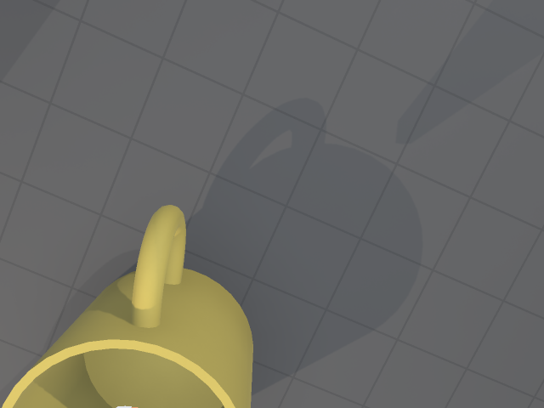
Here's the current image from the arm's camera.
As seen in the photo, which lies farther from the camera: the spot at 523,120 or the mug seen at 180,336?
spot at 523,120
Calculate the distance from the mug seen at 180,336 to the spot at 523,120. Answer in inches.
6.9
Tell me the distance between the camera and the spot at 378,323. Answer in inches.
9.5
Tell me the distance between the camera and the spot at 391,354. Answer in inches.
9.6
